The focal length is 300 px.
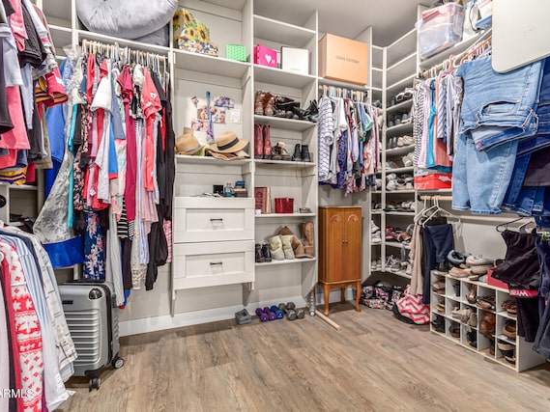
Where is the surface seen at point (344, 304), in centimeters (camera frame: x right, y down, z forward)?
(72, 102, 307)

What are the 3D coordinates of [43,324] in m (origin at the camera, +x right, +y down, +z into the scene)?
(-0.96, 0.49, 1.23)

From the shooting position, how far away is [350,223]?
281cm

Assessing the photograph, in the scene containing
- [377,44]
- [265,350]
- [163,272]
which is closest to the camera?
[265,350]

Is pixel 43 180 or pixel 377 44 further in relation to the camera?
pixel 377 44

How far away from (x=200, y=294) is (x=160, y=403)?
3.65 ft

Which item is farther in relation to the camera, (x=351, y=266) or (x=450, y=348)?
(x=351, y=266)

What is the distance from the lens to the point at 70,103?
186cm

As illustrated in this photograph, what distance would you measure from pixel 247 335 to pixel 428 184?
1800mm

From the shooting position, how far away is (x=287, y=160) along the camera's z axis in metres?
2.68

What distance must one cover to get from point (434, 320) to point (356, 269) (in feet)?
2.43

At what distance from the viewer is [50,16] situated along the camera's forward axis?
2275 mm

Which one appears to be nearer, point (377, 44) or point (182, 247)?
point (182, 247)

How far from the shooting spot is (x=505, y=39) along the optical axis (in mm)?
1204

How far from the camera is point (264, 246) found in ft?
8.75

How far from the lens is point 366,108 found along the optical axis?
289 cm

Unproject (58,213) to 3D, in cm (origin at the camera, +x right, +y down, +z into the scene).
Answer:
(-135, 5, 185)

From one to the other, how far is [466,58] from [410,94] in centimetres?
96

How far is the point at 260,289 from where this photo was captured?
9.45 feet

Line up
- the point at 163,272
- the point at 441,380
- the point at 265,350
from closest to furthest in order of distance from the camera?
the point at 441,380
the point at 265,350
the point at 163,272

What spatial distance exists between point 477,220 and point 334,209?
114cm

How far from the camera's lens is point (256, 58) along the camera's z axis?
2600mm

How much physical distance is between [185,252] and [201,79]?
1533mm
